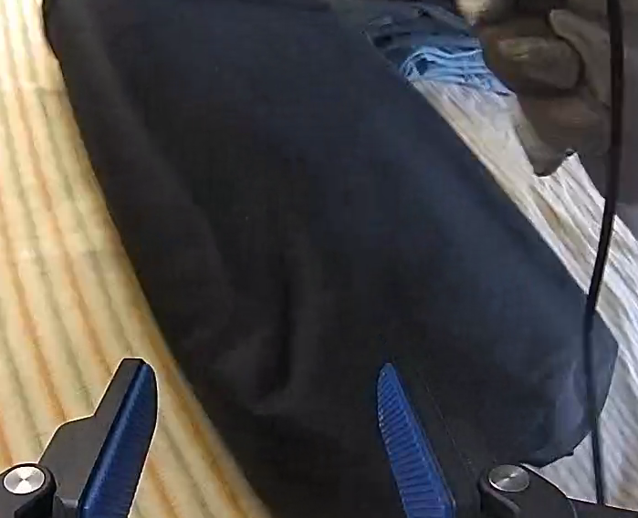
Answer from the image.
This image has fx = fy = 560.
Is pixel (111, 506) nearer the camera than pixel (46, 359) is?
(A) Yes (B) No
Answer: (A)
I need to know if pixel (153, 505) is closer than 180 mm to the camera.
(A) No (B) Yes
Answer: (B)
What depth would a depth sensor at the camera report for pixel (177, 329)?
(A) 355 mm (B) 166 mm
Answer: (B)
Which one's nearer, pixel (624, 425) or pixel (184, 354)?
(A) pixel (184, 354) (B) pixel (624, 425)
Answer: (A)
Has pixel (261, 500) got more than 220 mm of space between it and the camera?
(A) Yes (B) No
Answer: (B)
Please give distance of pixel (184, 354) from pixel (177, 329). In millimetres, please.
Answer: 8 mm
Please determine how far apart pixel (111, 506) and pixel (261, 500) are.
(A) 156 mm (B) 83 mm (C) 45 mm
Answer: (B)
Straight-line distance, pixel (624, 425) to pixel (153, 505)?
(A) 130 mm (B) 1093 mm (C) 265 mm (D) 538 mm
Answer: (C)
